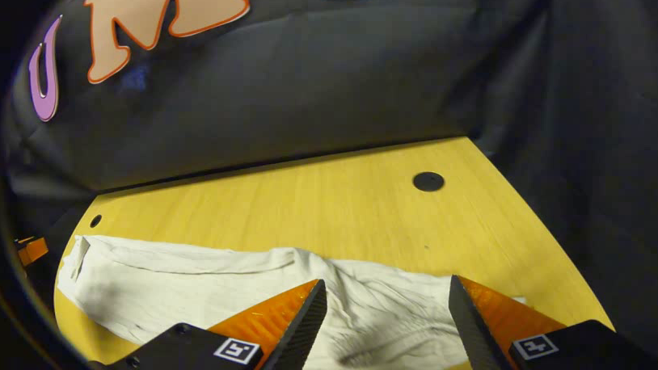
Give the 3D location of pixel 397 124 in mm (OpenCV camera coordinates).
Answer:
(117, -122, 431)

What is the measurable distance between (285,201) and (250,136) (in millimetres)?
149

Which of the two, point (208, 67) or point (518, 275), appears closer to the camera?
point (518, 275)

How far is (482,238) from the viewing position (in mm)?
282

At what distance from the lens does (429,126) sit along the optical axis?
0.43 metres

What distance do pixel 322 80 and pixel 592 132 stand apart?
0.54 m

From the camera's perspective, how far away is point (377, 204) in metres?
0.37

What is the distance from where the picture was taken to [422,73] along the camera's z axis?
36.1 cm

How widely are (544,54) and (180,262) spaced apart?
2.444 ft

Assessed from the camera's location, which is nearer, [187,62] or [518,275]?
[518,275]

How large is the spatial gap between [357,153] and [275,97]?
194 mm

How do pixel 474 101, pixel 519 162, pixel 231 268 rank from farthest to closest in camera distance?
pixel 519 162, pixel 474 101, pixel 231 268

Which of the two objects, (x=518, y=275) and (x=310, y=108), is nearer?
(x=518, y=275)

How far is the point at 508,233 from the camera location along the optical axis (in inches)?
10.84

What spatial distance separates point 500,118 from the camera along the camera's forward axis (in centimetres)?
41.4

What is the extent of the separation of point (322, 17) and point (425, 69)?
18.9cm

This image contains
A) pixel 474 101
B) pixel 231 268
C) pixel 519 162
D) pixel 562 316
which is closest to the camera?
pixel 562 316

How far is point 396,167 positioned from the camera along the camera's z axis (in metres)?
0.43

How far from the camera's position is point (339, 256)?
1.015ft

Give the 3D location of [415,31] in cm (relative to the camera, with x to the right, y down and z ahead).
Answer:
(11.7, -26.5, 31.3)

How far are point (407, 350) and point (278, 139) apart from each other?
40.5 centimetres

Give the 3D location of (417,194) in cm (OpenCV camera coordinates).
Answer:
(13.2, 1.7, 37.3)

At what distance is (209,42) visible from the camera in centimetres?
31.6
